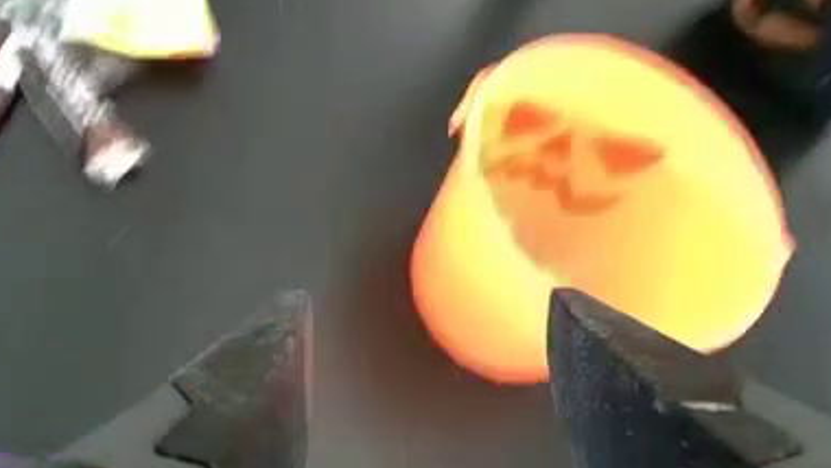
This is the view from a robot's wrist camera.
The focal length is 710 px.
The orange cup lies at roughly 388 mm from the camera.
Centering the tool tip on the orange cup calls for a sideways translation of 125 mm right.
